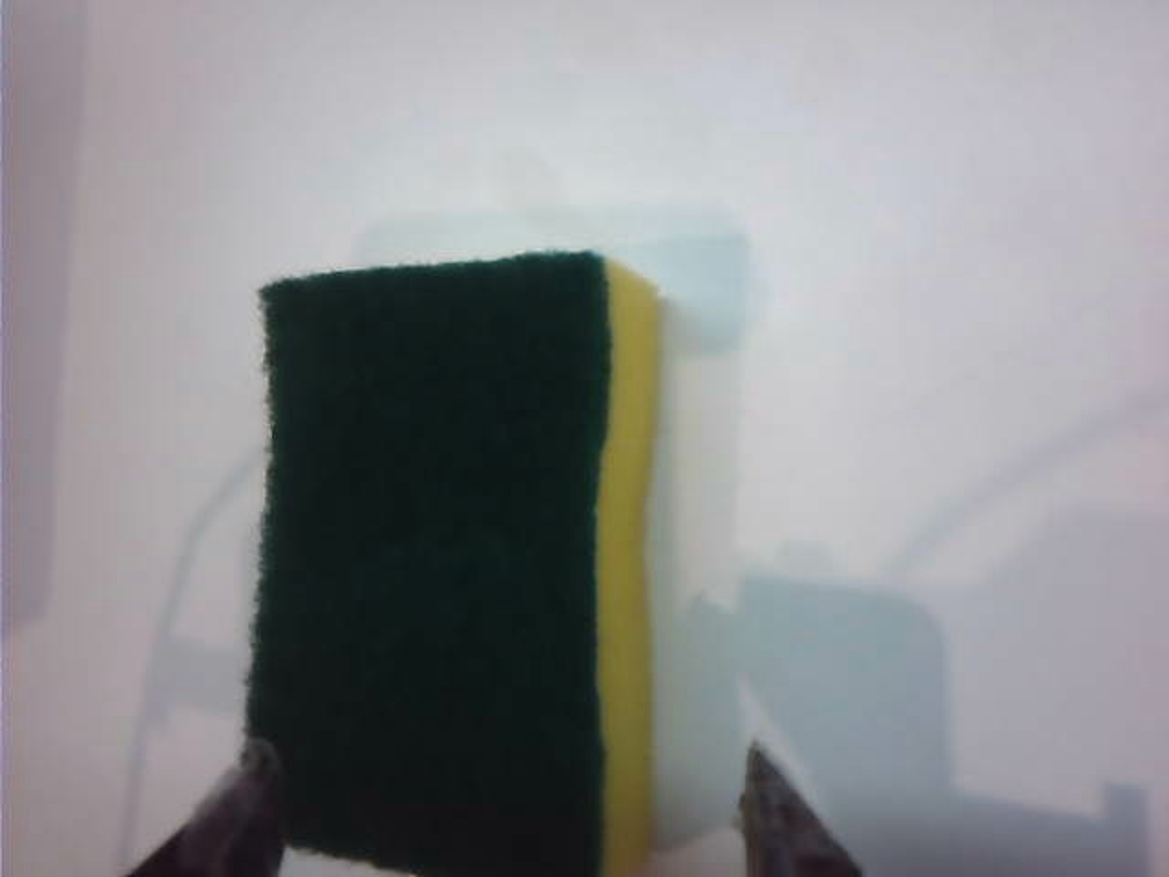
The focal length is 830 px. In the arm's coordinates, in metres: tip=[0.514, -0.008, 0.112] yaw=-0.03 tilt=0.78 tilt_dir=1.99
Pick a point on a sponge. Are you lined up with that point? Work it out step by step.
Sponge: pixel (448, 680)
Going straight down, the gripper lands at: (691, 679)
Offset right in the image: about -0.035 m
Offset up in the image: about 0.001 m
Image right, in the arm's axes = (cos(yaw), sin(yaw)) = (cos(-0.03), sin(-0.03)) = (1.000, -0.030)
Image up, in the arm's axes = (-sin(yaw), cos(yaw)) = (0.030, 1.000)
Move = offset right * image right + offset up * image up = -0.035 * (1.000, -0.030) + 0.001 * (0.030, 1.000) = (-0.035, 0.002) m
Target = tip + move = (0.514, -0.008) + (-0.035, 0.002) = (0.479, -0.006) m
Distance to move = sqrt((-0.035)^2 + 0.002^2) = 0.035 m
Lined up (within 0.02 m)? 0.035 >= 0.02, so no
